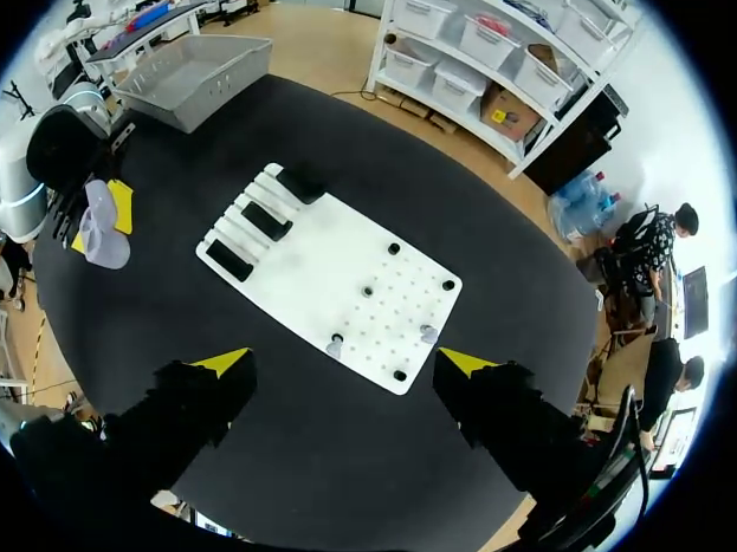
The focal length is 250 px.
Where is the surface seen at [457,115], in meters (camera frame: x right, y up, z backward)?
(0.568, 0.984, -1.247)

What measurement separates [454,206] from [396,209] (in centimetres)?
9.0

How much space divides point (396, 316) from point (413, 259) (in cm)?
7.1

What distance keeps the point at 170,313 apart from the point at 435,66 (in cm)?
170.0

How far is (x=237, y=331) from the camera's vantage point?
24.6 centimetres

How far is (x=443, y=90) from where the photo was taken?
1.137 m

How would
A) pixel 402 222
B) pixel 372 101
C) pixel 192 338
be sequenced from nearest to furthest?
1. pixel 192 338
2. pixel 402 222
3. pixel 372 101

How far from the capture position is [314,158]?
0.314 m

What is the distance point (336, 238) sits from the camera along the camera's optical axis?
285 mm

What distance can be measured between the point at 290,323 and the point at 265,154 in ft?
0.777

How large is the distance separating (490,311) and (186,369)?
33.0 centimetres

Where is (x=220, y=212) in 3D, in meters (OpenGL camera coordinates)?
(-0.188, 0.081, -0.273)

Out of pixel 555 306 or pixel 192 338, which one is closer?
pixel 192 338

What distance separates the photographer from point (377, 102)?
137.1 cm

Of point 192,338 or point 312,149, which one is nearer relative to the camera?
point 192,338

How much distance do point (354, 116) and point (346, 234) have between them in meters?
0.219

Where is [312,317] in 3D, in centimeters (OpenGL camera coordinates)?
(-5.9, -4.5, -26.1)

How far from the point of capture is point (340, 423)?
24.4cm

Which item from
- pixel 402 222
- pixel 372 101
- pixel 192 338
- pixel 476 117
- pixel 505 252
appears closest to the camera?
pixel 192 338

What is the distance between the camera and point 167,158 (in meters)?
0.274

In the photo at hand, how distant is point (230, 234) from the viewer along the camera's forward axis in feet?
0.858

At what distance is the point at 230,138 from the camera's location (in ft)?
0.985

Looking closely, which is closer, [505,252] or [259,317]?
[259,317]
